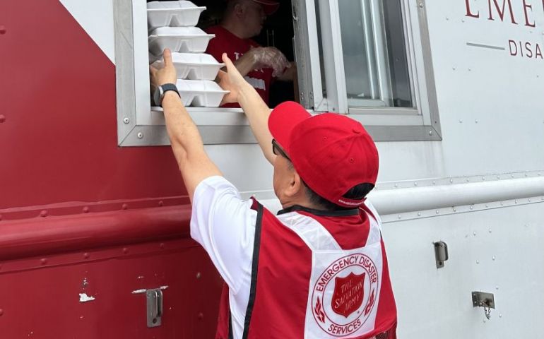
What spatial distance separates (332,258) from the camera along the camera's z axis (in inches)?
47.0

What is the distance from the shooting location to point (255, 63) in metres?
2.06

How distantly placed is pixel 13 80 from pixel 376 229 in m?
1.07

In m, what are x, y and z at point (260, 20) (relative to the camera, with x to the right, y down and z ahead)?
(-0.06, -0.78, 2.54)

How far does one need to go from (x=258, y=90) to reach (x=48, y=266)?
138 centimetres

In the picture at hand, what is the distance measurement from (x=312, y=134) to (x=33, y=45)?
0.82 meters

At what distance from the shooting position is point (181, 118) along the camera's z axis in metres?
1.38

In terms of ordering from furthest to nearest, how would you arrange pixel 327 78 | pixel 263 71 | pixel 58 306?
pixel 263 71 → pixel 327 78 → pixel 58 306

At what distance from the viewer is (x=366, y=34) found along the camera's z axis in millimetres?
2109

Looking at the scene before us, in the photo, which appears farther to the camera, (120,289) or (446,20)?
(446,20)

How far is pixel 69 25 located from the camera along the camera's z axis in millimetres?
1407

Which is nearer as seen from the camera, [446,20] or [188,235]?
[188,235]

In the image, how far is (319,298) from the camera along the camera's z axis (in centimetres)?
119

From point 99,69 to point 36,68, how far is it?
17cm

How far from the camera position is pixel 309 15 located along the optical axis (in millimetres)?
1886

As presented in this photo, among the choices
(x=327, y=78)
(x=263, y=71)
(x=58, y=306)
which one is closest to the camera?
(x=58, y=306)

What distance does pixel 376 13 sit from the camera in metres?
2.15

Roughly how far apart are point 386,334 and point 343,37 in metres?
1.22

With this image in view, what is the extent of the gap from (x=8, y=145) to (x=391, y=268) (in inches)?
55.6

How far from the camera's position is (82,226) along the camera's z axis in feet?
4.36

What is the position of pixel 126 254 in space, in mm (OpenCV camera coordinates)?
(-424, 249, 1414)

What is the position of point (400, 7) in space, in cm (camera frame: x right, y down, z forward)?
(57, -72, 215)
